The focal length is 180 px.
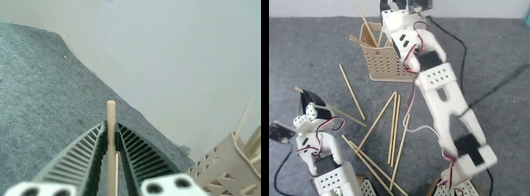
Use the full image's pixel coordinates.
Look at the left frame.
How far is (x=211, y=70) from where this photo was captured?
0.422 m

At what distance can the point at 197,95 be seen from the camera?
444 millimetres

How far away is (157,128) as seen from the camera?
501 millimetres

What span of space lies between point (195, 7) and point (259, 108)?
25.9 centimetres

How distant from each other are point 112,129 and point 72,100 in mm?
240

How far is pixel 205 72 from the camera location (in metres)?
0.427

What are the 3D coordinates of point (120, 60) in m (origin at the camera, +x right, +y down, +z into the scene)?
(-0.027, -0.106, 0.503)

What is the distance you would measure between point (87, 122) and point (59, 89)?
86 millimetres

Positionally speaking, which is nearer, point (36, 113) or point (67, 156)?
point (67, 156)

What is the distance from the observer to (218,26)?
0.396m

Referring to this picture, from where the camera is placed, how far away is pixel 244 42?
15.13 inches

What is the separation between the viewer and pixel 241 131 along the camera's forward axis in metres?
0.424

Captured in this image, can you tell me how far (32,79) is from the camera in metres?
0.326

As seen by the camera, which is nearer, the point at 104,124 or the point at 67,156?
the point at 67,156

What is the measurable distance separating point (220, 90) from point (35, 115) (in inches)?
14.96

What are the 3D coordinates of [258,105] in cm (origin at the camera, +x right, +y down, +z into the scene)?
(27.8, 1.4, 40.0)

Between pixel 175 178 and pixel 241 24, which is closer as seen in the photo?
pixel 175 178
